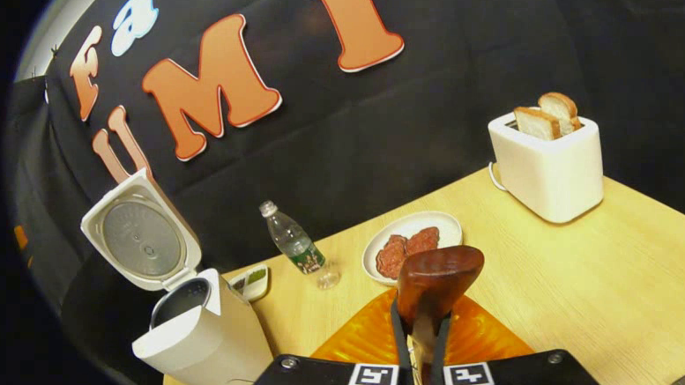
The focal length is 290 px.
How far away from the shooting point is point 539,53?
0.488 meters

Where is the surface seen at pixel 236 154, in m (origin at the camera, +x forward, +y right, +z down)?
(0.673, -0.271, -0.098)

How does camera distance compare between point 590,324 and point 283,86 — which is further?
point 283,86

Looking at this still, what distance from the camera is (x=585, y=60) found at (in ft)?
1.413

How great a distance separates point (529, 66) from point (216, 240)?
102.7 cm

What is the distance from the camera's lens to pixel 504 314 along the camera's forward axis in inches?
10.85

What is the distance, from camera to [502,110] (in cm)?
57.4

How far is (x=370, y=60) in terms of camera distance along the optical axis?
55.4cm

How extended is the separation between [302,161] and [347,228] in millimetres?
234

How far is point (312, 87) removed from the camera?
23.30 inches

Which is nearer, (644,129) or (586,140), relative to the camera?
(586,140)

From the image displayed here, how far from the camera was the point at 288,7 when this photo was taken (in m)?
0.504

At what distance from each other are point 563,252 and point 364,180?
1.582 feet

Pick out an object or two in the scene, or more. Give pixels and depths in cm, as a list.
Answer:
- wooden spoon [435,279]: 9.2 cm
- wooden table [644,262]: 17.8 cm

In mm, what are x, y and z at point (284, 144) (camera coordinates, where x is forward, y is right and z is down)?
(657, -142, -126)

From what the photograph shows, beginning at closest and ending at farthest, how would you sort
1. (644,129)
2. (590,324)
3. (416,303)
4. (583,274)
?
(416,303), (590,324), (583,274), (644,129)

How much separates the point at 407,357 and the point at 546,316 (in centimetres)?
27.4

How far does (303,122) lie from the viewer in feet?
2.067
